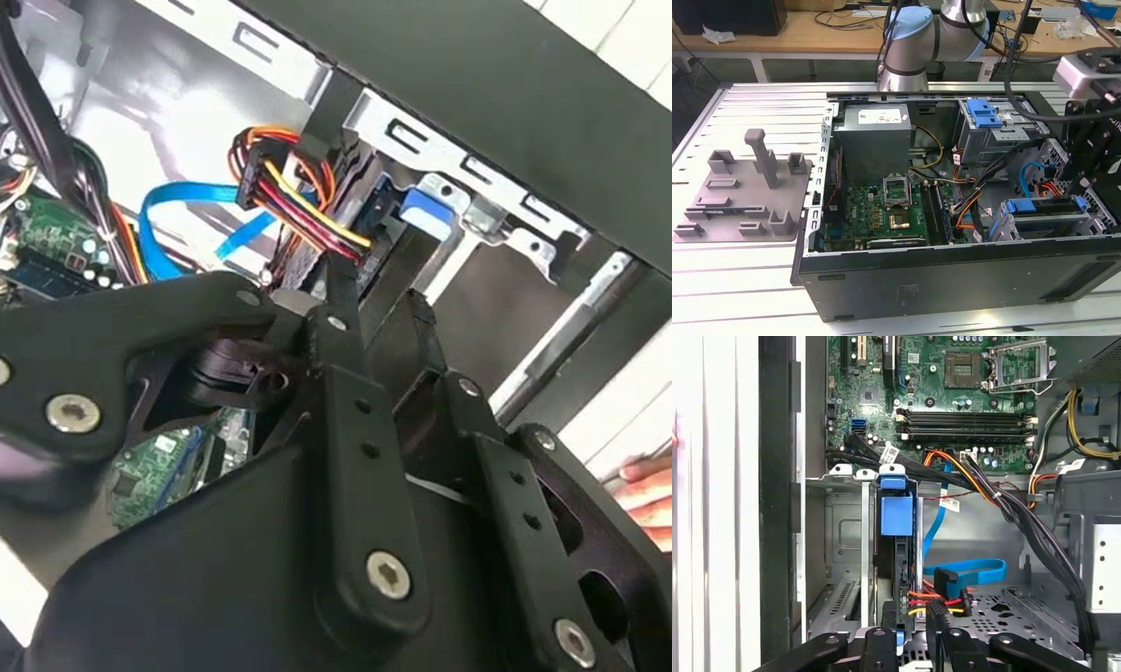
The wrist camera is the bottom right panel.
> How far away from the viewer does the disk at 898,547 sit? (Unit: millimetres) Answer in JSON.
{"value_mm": 197}
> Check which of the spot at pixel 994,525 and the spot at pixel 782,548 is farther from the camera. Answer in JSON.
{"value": "spot at pixel 994,525"}
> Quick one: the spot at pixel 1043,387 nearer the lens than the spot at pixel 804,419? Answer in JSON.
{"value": false}
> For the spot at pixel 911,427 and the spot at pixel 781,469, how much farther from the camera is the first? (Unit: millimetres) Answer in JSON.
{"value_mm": 153}
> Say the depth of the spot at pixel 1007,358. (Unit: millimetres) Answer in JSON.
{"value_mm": 327}
